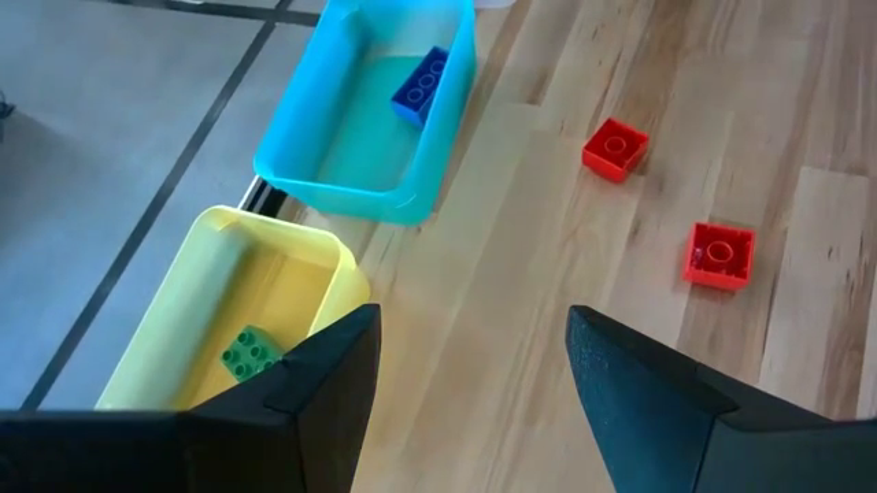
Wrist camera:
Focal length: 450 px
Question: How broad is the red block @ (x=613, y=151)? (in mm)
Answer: Roughly 34 mm.

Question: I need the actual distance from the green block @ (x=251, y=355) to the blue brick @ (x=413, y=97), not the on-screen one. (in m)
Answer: Just about 0.230 m.

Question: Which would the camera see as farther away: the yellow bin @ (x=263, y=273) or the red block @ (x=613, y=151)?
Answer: The yellow bin, by depth.

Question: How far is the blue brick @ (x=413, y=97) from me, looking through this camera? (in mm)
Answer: Its depth is about 357 mm.

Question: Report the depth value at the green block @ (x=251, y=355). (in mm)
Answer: 310 mm from the camera.

